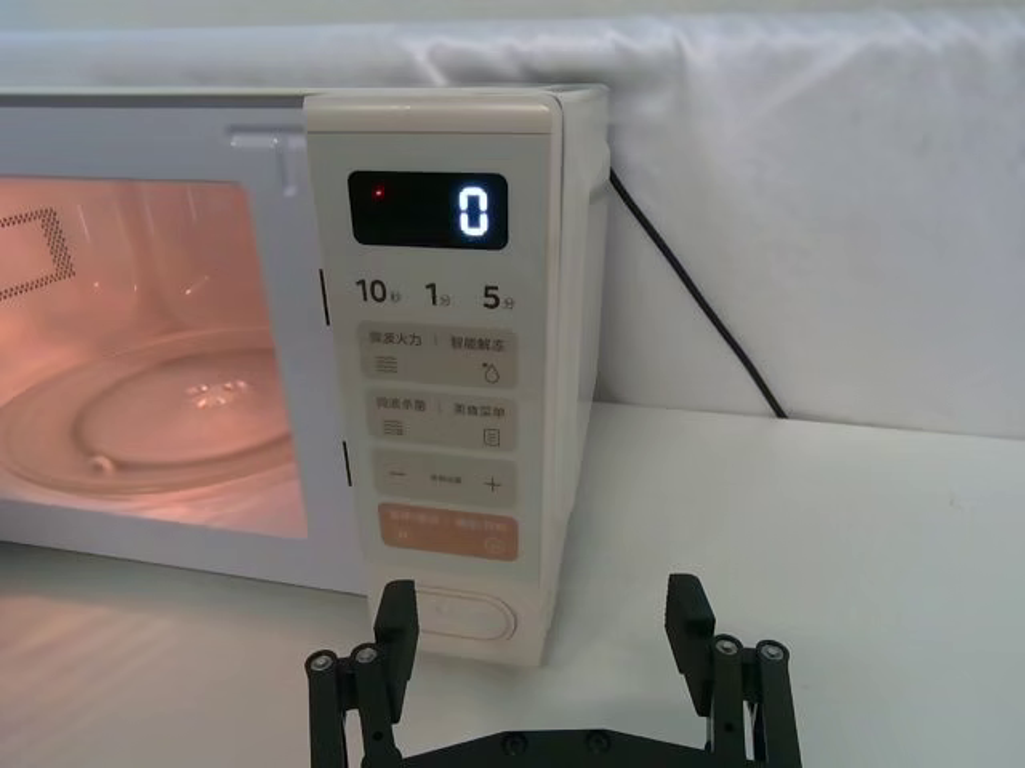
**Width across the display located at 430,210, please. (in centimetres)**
2.3 cm

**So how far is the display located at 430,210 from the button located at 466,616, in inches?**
7.0 in

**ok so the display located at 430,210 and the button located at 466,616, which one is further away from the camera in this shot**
The button

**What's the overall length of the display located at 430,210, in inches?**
2.1 in

